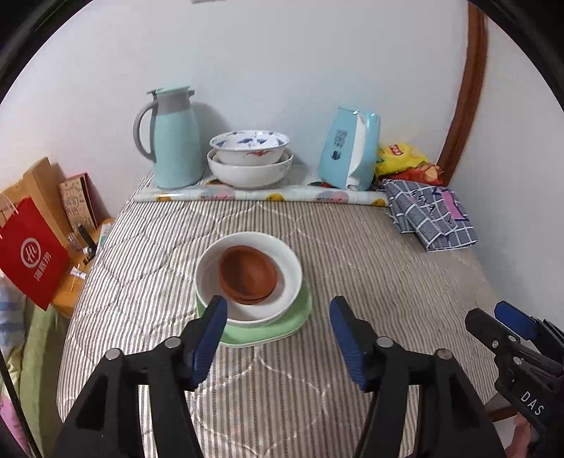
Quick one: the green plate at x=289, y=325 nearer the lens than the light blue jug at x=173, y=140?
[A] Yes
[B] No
[A] Yes
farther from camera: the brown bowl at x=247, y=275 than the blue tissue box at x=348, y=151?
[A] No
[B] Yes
[A] No
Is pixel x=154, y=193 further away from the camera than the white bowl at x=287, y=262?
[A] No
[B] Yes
[B] Yes
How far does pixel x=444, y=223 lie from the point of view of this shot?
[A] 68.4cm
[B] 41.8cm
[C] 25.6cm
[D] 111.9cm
[B] 41.8cm
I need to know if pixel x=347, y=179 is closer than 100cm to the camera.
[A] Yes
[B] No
[A] Yes
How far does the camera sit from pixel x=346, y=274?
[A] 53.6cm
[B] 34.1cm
[B] 34.1cm
